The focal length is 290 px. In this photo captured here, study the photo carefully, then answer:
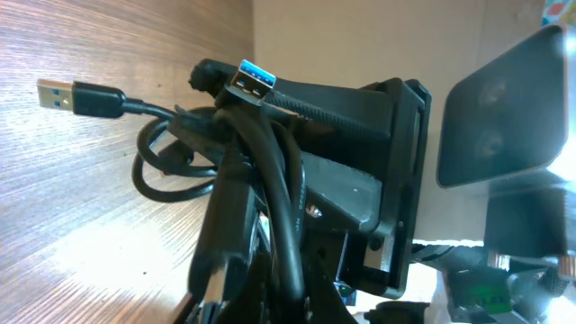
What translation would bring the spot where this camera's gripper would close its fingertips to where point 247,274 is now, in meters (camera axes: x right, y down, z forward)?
(-0.009, -0.005, -0.021)

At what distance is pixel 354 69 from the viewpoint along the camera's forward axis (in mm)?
867

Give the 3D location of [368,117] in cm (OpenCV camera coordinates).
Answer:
(3.2, -1.8, 11.7)

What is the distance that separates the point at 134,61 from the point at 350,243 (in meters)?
0.39

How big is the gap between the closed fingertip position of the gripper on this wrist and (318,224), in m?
0.04

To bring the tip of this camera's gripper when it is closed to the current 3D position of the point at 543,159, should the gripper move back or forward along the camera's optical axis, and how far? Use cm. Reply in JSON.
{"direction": "back", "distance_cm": 2.2}

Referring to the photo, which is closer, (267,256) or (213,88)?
(267,256)

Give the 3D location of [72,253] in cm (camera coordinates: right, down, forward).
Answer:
(-23.3, 9.8, 31.2)

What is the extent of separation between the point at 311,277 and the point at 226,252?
2.2 cm

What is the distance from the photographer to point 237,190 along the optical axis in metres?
0.08

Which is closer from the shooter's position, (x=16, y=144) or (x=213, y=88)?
(x=213, y=88)

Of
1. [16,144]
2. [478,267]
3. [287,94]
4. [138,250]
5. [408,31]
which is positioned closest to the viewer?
[287,94]

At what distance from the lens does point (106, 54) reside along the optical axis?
0.34 metres

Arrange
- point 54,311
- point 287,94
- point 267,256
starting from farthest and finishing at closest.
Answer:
point 54,311 > point 287,94 > point 267,256

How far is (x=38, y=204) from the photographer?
10.75 inches

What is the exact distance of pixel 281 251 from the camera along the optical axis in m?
0.07

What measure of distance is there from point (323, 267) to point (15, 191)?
0.30 meters

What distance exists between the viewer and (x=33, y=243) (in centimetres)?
27.1

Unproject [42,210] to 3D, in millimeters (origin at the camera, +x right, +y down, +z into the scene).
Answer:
(-237, 46, 278)

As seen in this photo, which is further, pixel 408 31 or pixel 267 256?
pixel 408 31

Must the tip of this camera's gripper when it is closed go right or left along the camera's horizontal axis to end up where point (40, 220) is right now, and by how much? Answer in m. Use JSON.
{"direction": "left", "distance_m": 0.236}

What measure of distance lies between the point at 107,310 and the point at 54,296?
8.8cm

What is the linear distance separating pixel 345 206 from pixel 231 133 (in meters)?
0.05

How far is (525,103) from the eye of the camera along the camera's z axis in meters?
0.08

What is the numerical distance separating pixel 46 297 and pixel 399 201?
1.151 ft

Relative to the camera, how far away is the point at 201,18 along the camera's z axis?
1.836 ft

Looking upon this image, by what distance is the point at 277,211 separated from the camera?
0.262 feet
